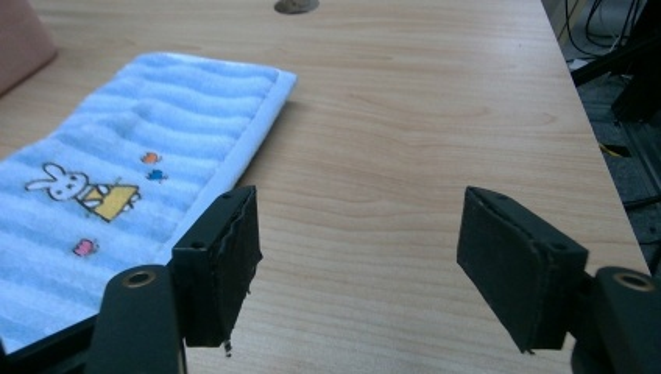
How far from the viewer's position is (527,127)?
219mm

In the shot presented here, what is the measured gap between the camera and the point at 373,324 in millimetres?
144

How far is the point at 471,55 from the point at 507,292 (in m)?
0.253

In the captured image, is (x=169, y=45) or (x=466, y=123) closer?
(x=466, y=123)

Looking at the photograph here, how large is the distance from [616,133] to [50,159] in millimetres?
1361

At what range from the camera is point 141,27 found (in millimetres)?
349

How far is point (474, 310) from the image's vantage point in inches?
5.74

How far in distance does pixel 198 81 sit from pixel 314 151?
0.097m

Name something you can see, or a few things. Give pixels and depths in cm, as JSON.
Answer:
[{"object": "folded blue towel", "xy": [117, 179], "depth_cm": 18.1}]

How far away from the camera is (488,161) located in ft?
0.660

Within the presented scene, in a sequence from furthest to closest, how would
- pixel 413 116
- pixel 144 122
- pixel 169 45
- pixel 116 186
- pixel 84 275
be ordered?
pixel 169 45 → pixel 413 116 → pixel 144 122 → pixel 116 186 → pixel 84 275

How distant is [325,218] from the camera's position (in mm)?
181

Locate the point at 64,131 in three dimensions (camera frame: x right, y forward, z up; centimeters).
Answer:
(-15.3, 19.4, 3.2)

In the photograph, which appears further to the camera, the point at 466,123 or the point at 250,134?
the point at 466,123

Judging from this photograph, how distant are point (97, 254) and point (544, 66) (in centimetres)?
32.1

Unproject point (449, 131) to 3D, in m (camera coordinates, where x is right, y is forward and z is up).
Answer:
(0.078, 0.220, 0.036)

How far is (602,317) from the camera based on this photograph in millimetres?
58

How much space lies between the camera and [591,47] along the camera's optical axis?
1.339 m
